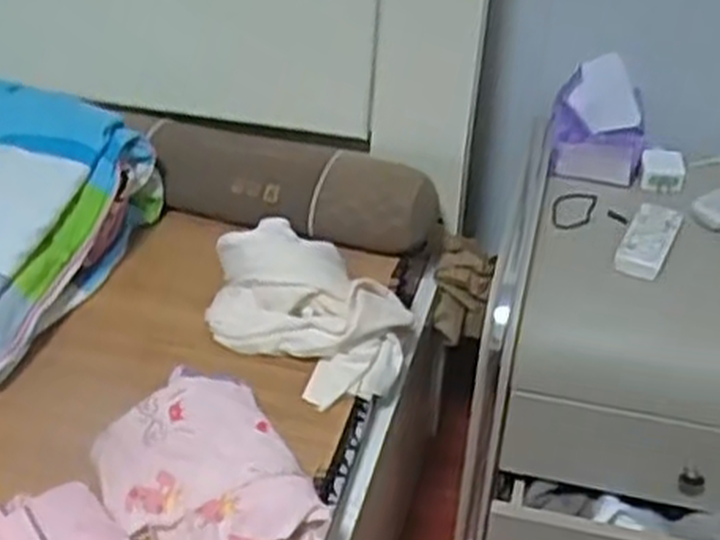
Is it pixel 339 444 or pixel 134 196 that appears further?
pixel 134 196

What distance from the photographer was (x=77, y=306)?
3.567 ft

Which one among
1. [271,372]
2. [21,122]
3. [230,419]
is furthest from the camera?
[21,122]

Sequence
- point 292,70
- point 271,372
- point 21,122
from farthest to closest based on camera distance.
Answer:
point 292,70, point 21,122, point 271,372

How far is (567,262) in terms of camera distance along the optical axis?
1.10 metres

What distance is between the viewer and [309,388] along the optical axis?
38.37 inches

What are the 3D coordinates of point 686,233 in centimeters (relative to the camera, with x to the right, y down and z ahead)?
(35.6, -3.9, 108.7)

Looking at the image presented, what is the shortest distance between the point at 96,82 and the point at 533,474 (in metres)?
0.89

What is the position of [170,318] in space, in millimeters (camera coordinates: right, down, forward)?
(-209, 54, 1061)

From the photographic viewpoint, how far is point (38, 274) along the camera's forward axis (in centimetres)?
102.5

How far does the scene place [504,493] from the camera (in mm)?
1171

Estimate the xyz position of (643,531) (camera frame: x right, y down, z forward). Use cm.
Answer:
(31.0, 28.7, 107.1)

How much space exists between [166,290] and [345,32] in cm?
39.7

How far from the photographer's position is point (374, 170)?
3.788ft

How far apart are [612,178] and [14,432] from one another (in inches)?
28.91

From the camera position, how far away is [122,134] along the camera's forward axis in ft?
3.60

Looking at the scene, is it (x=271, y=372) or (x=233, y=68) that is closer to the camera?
(x=271, y=372)

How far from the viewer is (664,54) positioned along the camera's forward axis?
107.5 cm

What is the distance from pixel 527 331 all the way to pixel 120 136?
50.4 centimetres

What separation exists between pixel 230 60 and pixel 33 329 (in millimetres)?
533

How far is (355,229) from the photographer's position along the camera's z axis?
1137 millimetres

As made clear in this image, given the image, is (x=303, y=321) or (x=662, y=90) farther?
(x=662, y=90)

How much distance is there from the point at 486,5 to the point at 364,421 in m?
0.53
